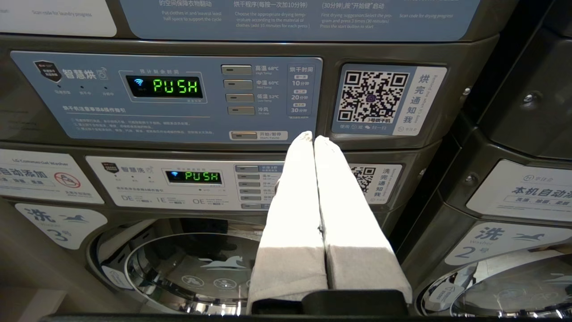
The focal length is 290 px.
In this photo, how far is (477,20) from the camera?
0.24m

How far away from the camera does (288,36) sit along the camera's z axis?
24.2 cm

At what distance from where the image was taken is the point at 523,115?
0.32m

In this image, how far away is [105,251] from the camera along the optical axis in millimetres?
580

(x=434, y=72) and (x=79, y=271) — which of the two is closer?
(x=434, y=72)

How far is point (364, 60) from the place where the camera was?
0.26 metres

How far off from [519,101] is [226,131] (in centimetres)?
32.1

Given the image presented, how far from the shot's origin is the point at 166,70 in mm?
264

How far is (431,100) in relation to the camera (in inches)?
11.77

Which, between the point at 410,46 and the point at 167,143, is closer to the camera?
the point at 410,46

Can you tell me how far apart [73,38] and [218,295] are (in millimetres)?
652

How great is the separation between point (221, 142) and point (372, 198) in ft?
0.75

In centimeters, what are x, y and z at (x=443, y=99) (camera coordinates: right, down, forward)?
(16.0, -6.6, 30.0)

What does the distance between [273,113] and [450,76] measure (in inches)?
6.86

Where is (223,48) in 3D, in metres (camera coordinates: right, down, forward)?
(-0.053, -0.098, 0.249)

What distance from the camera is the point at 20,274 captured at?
0.70 meters

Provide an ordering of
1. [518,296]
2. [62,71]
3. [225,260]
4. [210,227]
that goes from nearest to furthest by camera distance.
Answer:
1. [62,71]
2. [210,227]
3. [225,260]
4. [518,296]

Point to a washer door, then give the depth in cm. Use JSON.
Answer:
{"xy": [187, 268], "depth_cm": 63.8}
